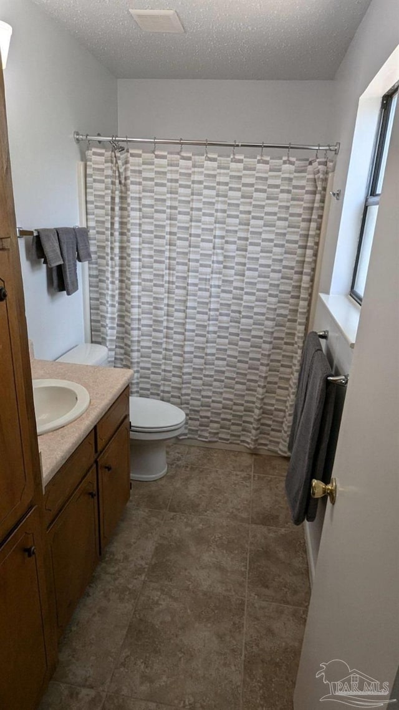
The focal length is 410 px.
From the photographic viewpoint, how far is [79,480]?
5.03ft

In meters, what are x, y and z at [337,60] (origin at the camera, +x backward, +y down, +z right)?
(-2.29, -1.65, 0.77)

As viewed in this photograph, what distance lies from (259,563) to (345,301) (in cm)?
136

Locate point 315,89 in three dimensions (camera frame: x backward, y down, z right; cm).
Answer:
(-267, -174, 76)

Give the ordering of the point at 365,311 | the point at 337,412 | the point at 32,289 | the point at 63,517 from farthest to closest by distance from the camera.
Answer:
the point at 32,289 > the point at 337,412 > the point at 63,517 > the point at 365,311

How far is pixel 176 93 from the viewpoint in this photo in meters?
2.81

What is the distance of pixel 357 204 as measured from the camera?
1979 mm

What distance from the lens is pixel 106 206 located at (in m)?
2.55

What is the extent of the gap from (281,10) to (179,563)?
256 centimetres

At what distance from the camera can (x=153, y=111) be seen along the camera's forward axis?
287 cm

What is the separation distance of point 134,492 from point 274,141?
8.15 feet

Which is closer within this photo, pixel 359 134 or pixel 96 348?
pixel 359 134

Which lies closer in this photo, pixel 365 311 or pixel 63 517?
pixel 365 311

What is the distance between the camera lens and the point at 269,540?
7.04 feet

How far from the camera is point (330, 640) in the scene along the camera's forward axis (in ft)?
3.05

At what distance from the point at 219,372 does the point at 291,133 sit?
1696 mm

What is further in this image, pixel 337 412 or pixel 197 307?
pixel 197 307

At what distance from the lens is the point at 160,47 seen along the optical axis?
225cm

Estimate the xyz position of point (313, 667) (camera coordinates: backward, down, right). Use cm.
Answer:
(-108, 83, 30)

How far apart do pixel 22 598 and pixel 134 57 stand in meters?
2.76

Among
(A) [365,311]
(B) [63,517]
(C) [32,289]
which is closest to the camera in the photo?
(A) [365,311]

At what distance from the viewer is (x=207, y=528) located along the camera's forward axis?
2.21 meters

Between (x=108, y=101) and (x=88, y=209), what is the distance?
2.63 ft
